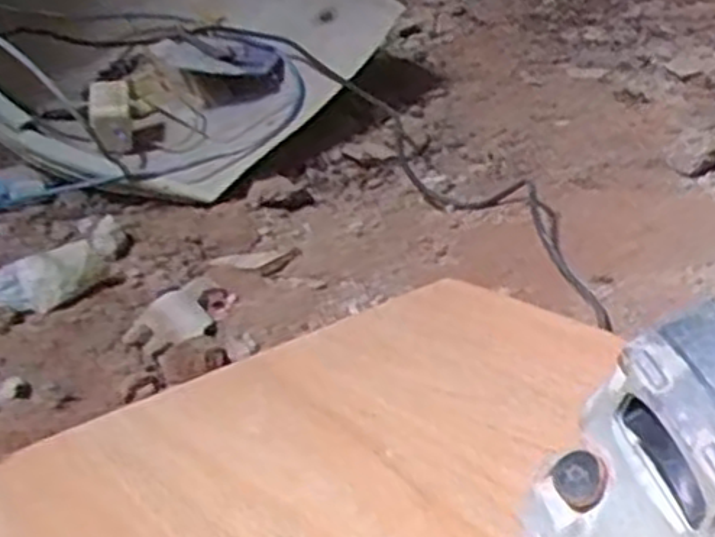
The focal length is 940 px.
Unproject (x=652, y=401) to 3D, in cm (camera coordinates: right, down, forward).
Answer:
(7.6, 3.4, 23.7)

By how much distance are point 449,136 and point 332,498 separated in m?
0.702

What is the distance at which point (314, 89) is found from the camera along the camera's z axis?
1036 millimetres

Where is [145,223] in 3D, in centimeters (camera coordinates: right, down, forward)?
(-19.7, -4.2, 90.2)

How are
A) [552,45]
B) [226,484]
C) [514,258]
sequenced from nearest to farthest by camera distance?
[226,484] → [514,258] → [552,45]

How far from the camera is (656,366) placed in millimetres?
240

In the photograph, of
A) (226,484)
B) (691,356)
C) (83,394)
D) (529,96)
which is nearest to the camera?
(691,356)

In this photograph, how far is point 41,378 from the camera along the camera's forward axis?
692 millimetres

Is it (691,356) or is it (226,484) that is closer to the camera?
(691,356)

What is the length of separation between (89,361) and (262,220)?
248mm

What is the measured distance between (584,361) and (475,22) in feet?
3.309

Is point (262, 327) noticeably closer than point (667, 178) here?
Yes

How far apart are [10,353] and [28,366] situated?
0.81 inches

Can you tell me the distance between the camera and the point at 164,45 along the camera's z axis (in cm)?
112.5

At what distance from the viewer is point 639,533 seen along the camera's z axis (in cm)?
23.8

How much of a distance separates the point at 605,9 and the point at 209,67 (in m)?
0.753

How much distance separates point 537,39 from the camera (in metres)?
1.360

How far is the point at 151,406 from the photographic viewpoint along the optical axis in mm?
534

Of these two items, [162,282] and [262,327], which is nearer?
[262,327]

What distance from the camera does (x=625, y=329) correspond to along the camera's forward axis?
64.0cm

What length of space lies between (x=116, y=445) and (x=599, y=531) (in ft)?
1.035

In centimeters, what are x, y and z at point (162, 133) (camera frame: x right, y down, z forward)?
(-21.5, -15.0, 106.5)

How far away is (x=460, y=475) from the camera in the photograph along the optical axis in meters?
0.421
